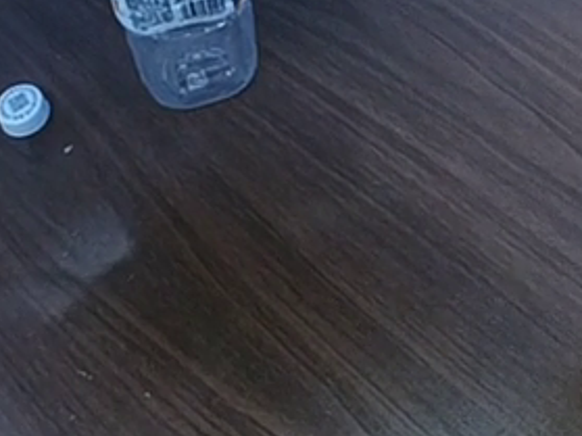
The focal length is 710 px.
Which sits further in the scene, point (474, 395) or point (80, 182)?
point (80, 182)

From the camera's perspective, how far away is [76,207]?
1.178ft

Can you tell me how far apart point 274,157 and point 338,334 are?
4.02 inches

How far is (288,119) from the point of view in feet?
1.243

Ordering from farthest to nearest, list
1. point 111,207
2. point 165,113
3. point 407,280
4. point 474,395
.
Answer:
1. point 165,113
2. point 111,207
3. point 407,280
4. point 474,395

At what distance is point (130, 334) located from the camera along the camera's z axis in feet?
1.067

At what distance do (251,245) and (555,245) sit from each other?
0.150 metres

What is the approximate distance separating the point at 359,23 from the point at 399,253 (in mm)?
150

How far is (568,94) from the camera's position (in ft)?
1.237

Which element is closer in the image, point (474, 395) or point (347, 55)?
point (474, 395)

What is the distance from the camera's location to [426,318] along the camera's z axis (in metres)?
0.322

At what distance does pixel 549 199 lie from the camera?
34.7 centimetres

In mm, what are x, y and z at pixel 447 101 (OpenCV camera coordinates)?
(86, -63, 380)

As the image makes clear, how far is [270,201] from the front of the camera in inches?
14.00

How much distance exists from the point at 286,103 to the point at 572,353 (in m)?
0.199

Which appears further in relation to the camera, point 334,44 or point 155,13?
point 334,44

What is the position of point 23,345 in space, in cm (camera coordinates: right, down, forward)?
(-12.7, 6.4, 32.3)

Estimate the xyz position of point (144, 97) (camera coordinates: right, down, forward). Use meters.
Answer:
(-0.083, -0.068, 0.392)

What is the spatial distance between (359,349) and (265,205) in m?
0.088

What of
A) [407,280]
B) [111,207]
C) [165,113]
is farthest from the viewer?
[165,113]

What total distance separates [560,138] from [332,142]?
0.407ft

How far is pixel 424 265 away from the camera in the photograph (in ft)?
1.098

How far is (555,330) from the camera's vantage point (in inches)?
12.37
